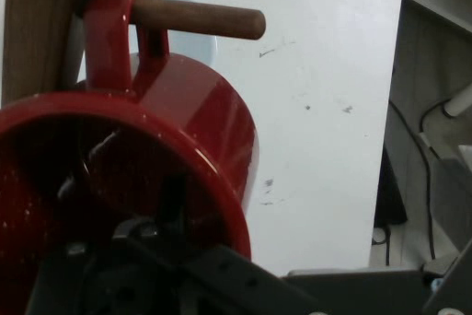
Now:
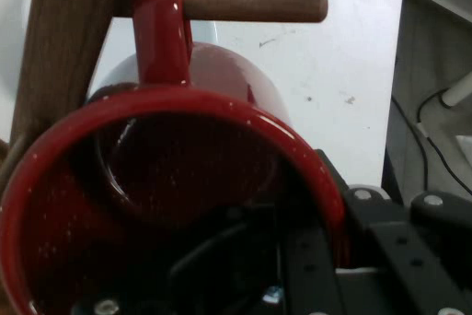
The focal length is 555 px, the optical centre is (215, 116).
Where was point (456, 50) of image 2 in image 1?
[459, 60]
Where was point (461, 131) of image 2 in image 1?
[463, 140]
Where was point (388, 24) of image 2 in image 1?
[386, 36]
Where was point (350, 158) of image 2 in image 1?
[346, 165]
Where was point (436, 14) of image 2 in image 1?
[439, 25]
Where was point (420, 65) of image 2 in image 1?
[422, 76]
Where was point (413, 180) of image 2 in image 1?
[415, 190]
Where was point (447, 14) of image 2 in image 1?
[450, 25]
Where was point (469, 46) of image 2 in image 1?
out of view
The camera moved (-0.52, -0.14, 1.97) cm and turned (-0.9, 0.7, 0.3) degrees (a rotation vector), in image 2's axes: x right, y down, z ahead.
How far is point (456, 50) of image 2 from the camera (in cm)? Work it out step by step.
In image 1: (459, 60)
Lens distortion: small
With the camera's turn undone = (459, 60) rotated by (0.9, -0.7, -0.3) degrees = (451, 50)
Parallax in x = 451 - 456 = -5 px, too small to triangulate
Depth: about 153.1 cm
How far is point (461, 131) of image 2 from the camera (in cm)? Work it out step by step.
In image 1: (463, 140)
Lens distortion: small
With the camera's turn undone = (463, 140) rotated by (0.9, -0.7, -0.3) degrees = (455, 130)
Parallax in x = 455 - 461 = -6 px, too small to triangulate
Depth: about 138.7 cm
